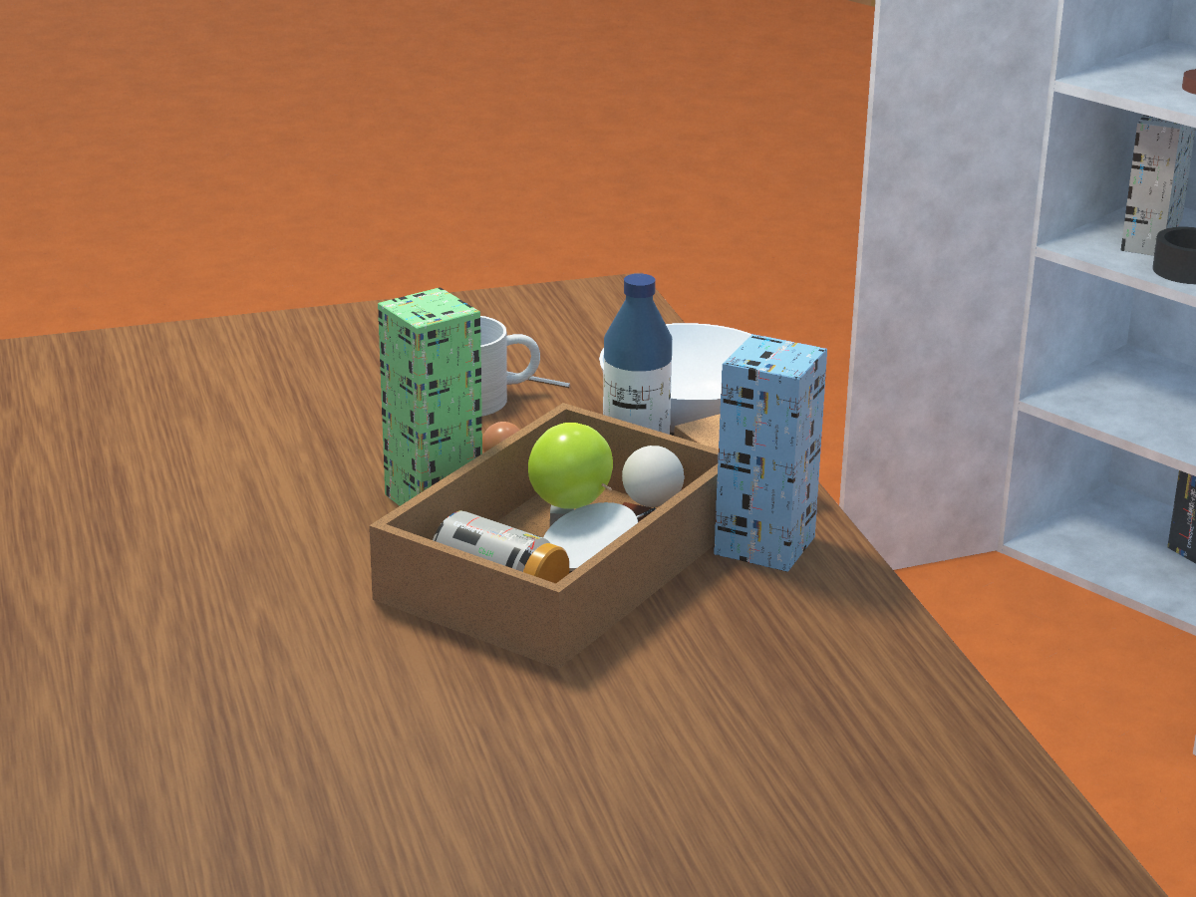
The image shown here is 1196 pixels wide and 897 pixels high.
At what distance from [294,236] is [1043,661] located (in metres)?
2.049

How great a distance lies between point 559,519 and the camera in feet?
6.426

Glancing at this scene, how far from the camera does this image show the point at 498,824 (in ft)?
5.257

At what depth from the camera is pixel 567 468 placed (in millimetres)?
1919

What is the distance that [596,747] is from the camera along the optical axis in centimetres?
169.4

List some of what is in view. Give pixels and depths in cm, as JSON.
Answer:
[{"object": "ball", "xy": [652, 475], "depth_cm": 193.4}, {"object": "box", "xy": [769, 450], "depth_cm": 189.8}]

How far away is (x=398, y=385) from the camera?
1983mm

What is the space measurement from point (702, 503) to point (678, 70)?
3.747 m

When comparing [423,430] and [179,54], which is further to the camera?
[179,54]

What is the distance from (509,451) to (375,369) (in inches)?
14.56

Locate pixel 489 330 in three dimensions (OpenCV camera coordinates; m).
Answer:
(-0.114, -0.125, 2.257)

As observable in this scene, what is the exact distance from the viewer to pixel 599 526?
1932 mm

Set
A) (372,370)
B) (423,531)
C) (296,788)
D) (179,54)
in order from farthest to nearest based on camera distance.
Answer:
(179,54)
(372,370)
(423,531)
(296,788)

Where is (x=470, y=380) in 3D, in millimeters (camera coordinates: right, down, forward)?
(-118, -63, 1983)

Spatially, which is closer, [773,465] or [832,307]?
[773,465]

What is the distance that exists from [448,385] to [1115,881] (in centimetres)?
76.1

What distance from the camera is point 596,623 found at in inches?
72.04

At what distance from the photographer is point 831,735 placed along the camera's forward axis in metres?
1.713
